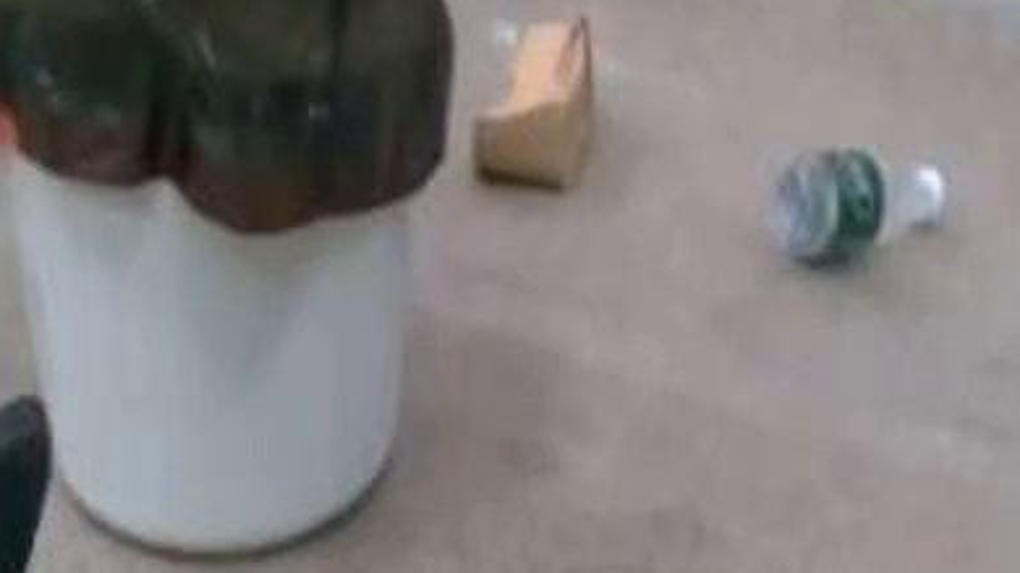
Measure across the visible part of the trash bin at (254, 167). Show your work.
Actual size ≈ 20.6 cm
Endpoints: (11, 167), (435, 167)
Size in pixels = 435 − 11 = 424 px
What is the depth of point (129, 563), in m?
0.672
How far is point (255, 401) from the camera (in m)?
0.642
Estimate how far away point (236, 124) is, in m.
0.566
